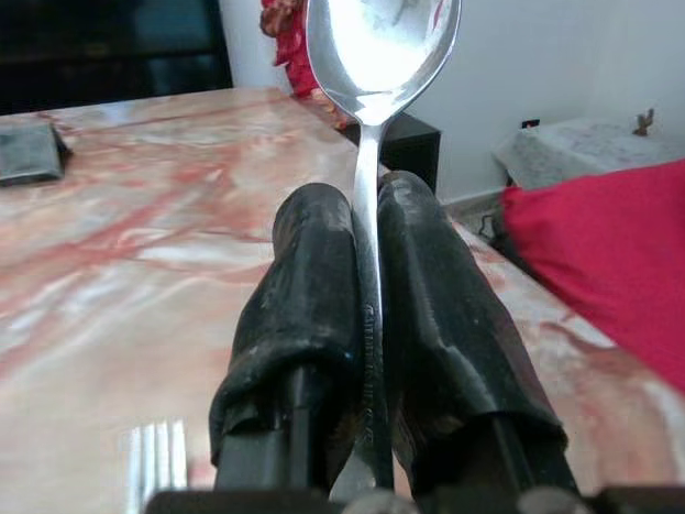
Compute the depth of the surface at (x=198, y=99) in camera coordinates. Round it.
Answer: about 32 in
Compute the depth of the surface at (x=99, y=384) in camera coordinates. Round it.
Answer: about 9 in
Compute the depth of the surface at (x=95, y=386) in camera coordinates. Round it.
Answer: about 9 in
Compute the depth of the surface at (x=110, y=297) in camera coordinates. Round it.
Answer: about 11 in
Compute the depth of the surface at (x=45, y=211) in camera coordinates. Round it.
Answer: about 16 in
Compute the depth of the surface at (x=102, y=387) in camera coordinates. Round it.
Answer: about 9 in
